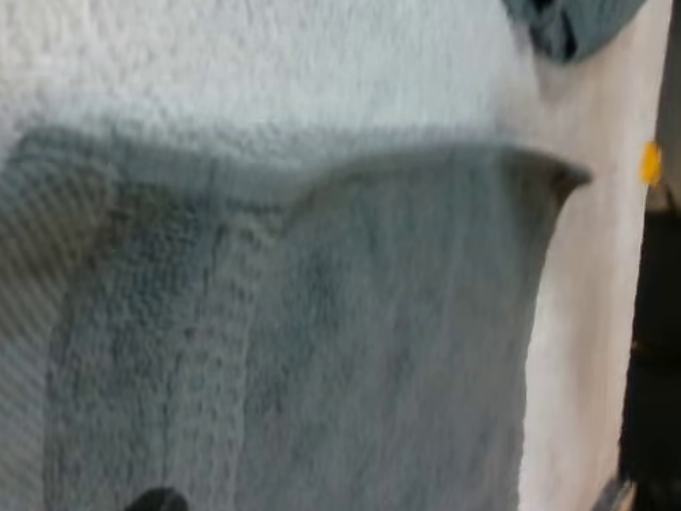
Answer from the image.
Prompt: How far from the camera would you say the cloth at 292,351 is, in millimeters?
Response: About 139 mm

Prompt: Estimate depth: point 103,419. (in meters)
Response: About 0.102 m

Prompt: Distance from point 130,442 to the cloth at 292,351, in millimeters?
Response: About 38 mm

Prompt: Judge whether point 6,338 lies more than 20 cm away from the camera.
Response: No

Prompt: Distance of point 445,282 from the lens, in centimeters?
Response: About 19.2 cm

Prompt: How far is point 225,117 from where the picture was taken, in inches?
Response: About 7.1 in

